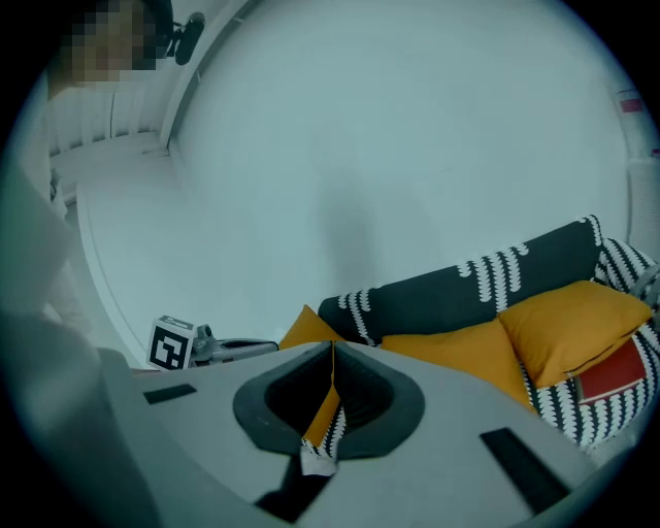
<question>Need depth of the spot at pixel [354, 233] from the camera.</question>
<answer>27.6 inches</answer>
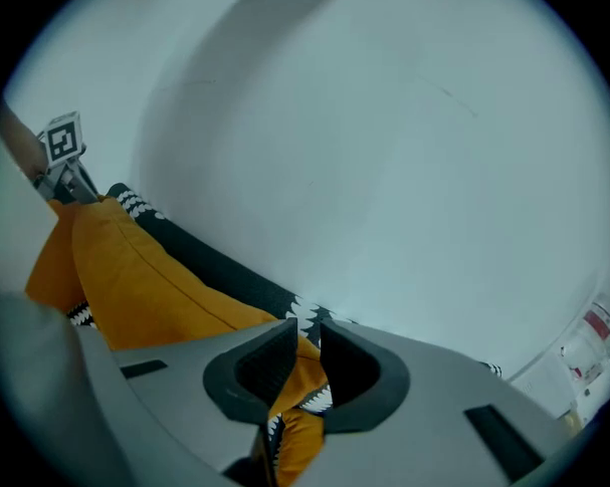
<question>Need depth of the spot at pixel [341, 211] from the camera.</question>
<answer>7.5 inches</answer>
